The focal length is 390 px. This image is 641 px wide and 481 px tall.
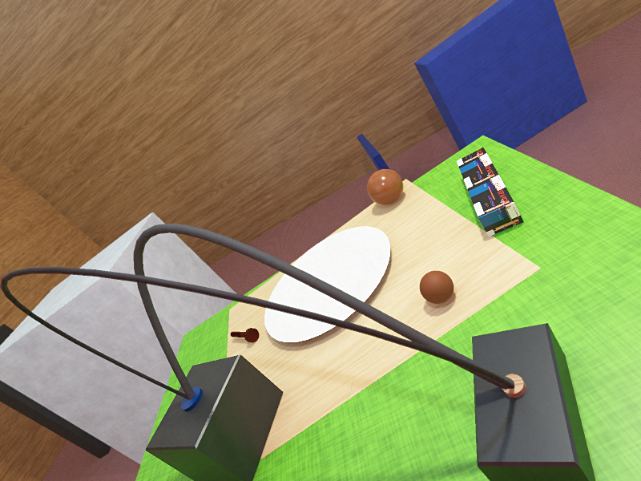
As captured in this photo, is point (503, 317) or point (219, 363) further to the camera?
point (219, 363)

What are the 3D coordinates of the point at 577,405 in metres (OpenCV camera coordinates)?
(0.200, 0.128, 0.301)

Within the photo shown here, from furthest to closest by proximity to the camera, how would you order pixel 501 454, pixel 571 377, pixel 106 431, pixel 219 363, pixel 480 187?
pixel 106 431, pixel 480 187, pixel 219 363, pixel 571 377, pixel 501 454

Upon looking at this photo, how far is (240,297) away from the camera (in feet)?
0.661

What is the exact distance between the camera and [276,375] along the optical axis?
55.6cm

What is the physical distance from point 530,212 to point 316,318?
15.80 inches

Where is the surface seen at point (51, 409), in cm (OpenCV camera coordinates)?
(-119.2, 74.8, 171.4)

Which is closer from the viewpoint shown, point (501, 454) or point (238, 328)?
point (501, 454)

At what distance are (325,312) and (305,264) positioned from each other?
159 millimetres

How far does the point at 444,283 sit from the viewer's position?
1.464 feet

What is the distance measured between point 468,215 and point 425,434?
12.61 inches

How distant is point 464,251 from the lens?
0.512 meters

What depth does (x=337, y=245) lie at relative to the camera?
0.715 m

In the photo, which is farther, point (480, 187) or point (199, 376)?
point (480, 187)

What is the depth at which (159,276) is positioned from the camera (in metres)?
1.686

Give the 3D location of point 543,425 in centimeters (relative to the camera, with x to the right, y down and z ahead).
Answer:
(15.1, 12.5, 26.1)

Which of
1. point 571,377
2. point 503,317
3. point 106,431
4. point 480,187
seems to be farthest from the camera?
point 106,431

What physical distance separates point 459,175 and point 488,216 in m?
0.191

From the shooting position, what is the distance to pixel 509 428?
0.273 m

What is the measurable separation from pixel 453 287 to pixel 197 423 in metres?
0.327

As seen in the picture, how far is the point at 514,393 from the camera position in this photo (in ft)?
0.930

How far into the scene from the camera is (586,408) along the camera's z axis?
0.299 m

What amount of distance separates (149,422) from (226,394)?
1663mm
